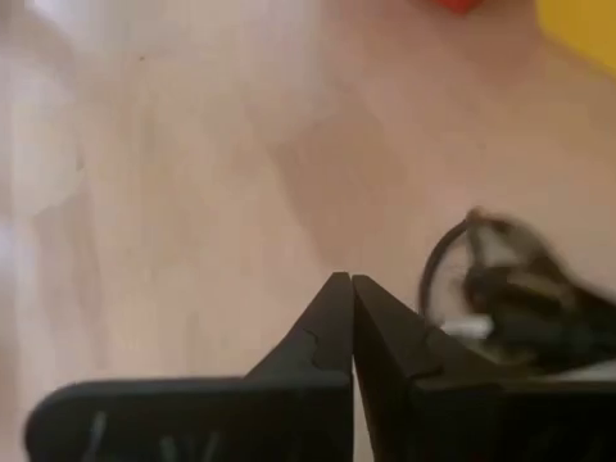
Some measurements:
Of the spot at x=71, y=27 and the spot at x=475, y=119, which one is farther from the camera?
the spot at x=71, y=27
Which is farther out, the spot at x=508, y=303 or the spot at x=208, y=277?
the spot at x=208, y=277
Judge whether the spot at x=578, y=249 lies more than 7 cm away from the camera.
yes
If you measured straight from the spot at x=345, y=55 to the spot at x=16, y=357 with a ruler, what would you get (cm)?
approx. 21.5 cm
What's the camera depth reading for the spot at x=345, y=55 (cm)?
approx. 21.2 cm
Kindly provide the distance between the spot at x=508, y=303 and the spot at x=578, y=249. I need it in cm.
approx. 3.7 cm
